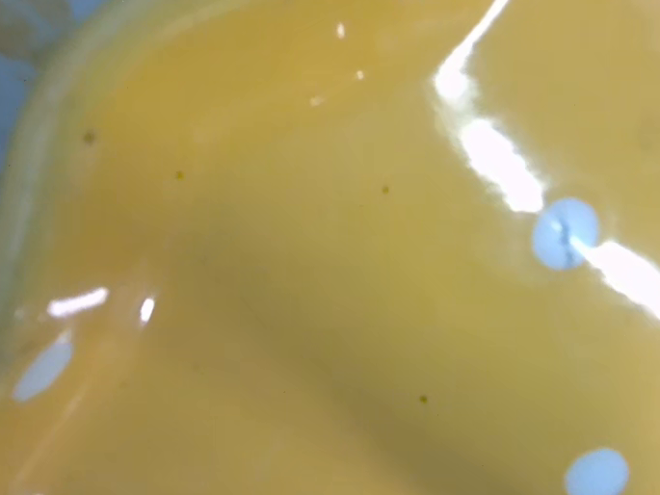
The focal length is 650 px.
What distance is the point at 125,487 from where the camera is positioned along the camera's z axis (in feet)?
0.251

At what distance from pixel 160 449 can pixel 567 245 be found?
5.5 cm

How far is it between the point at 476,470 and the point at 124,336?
0.049 meters

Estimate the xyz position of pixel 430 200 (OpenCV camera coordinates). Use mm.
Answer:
(11, -5, 76)

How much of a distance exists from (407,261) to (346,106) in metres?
0.018

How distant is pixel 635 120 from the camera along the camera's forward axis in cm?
7.8

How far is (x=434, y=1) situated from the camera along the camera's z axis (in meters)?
0.070

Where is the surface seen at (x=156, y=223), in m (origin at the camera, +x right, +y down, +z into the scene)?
(-0.019, -0.002, 0.070)

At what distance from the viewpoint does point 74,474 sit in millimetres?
75

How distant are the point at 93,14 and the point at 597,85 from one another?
5.5 centimetres

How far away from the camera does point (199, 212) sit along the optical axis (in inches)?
2.77

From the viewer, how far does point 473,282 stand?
8.0cm

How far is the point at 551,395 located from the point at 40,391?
6.4 cm

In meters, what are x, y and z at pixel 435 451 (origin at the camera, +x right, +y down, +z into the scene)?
(0.014, 0.025, 0.085)

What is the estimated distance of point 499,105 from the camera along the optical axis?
7.5 centimetres

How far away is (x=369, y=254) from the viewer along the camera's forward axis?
7.6 centimetres

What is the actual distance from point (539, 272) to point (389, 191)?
0.022 m

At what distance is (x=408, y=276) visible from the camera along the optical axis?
0.078 meters
